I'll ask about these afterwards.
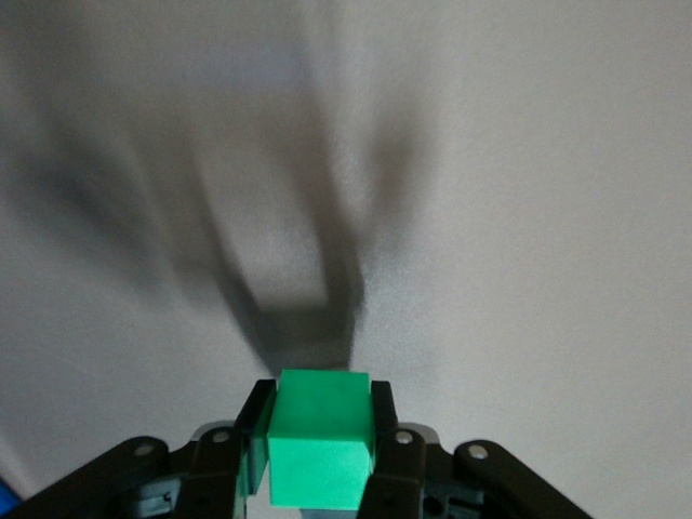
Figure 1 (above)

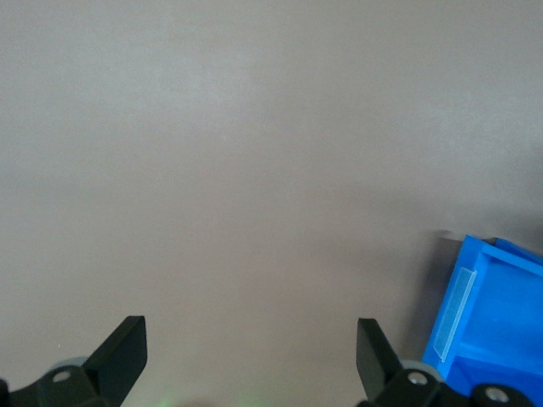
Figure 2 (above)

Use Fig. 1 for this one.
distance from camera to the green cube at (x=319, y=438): 13.0 cm
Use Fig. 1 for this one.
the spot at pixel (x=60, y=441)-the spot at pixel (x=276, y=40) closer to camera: the spot at pixel (x=276, y=40)
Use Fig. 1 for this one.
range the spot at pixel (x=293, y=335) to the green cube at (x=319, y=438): 5.0 cm
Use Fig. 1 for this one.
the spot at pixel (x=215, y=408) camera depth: 19.1 cm
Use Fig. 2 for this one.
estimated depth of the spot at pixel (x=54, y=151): 61.2 cm
